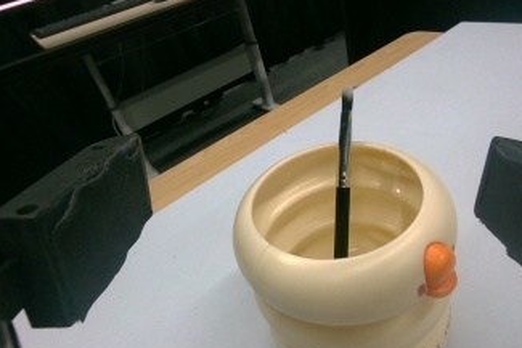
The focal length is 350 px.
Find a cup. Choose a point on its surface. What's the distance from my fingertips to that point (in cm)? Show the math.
Where the fingertips would meet: pixel (318, 169), depth ≈ 11.2 cm
Cup: pixel (362, 303), depth ≈ 12.8 cm
Forward = object depth - fingertip depth = 12.8 - 11.2 = 1.6 cm
Right of the fingertips ≈ 1.8 cm
Down from the fingertips ≈ 5.0 cm
Straight-line distance = √(forward² + right² + down²) = √(1.6² + 1.8² + 5.0²) = 5.5 cm
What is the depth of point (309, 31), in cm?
253.8
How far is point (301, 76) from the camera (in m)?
2.29
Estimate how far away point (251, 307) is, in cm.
23.5
